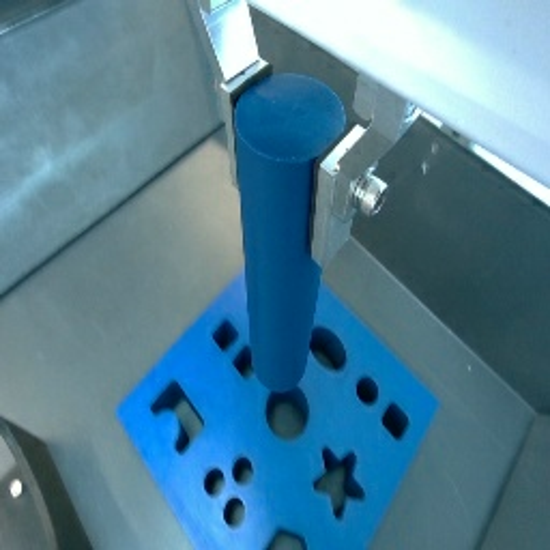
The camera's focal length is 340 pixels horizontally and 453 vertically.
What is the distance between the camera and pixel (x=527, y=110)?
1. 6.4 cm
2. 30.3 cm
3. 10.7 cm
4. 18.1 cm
1.
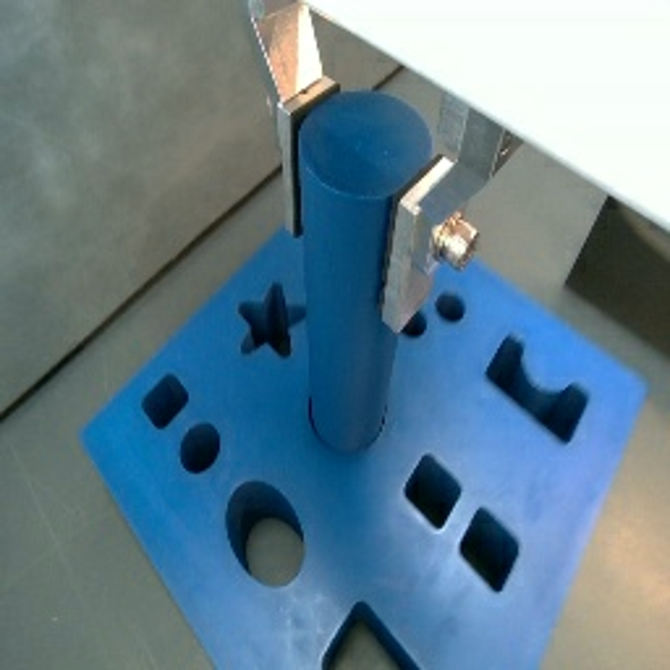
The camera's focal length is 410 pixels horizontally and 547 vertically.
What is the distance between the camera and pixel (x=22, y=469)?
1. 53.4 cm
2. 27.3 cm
2.
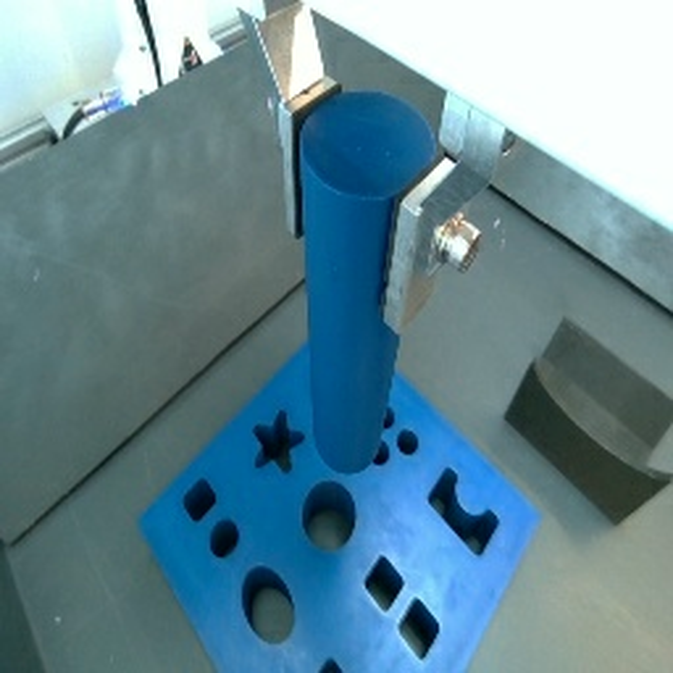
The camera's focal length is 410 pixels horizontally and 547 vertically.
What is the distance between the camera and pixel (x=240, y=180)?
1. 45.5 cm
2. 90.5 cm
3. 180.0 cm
1.
